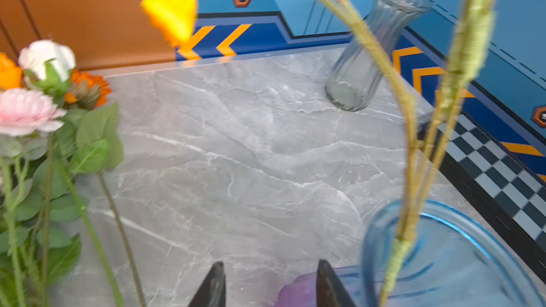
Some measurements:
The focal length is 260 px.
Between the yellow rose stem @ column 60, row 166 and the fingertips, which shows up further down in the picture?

the fingertips

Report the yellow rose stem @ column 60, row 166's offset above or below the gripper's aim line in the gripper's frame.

8.2 cm down

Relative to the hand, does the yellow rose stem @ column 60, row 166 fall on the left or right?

left

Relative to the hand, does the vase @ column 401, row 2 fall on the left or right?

right

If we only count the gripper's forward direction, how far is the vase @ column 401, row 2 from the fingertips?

36.3 cm

